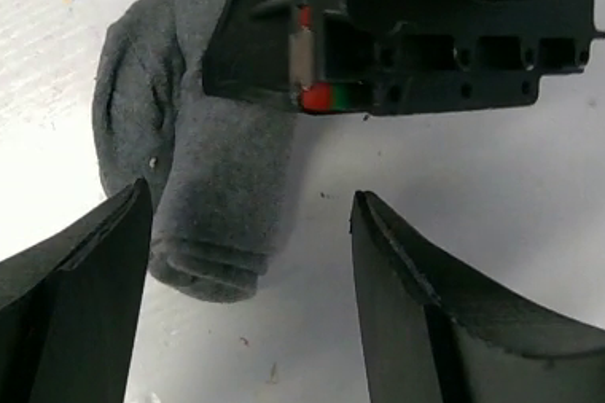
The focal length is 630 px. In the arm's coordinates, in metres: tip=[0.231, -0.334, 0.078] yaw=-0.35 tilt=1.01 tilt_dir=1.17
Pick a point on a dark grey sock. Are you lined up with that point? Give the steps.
Dark grey sock: at (220, 179)
Going straight down, the gripper lands at: (247, 203)
Offset right in the image ≈ -0.008 m
Offset up in the image ≈ 0.008 m
Image right, in the arm's axes = (cos(yaw), sin(yaw)) = (cos(-0.35), sin(-0.35)) = (0.939, -0.343)
Image up, in the arm's axes = (-sin(yaw), cos(yaw)) = (0.343, 0.939)
Move = offset right × image right + offset up × image up = -0.008 × (0.939, -0.343) + 0.008 × (0.343, 0.939) = (-0.005, 0.010) m
Goal = tip + move = (0.231, -0.334) + (-0.005, 0.010) = (0.226, -0.324) m
Length of the move = √((-0.005)² + 0.010²) = 0.011 m
Lined up (within 0.02 m)? 0.011 < 0.02, so yes
